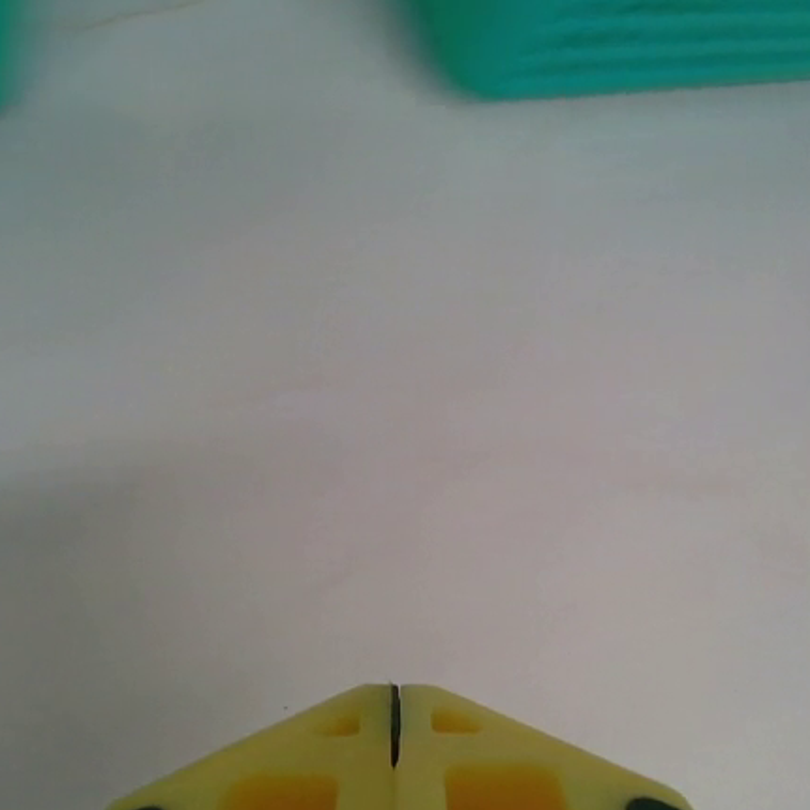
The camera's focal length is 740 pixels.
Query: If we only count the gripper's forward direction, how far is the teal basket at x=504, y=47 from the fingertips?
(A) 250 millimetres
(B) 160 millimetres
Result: B
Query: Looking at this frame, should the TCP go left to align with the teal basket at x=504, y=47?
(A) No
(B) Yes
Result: A
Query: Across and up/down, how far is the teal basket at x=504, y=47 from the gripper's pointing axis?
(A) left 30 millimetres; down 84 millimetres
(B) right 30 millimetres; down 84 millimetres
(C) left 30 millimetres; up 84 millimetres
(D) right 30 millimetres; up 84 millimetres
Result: D
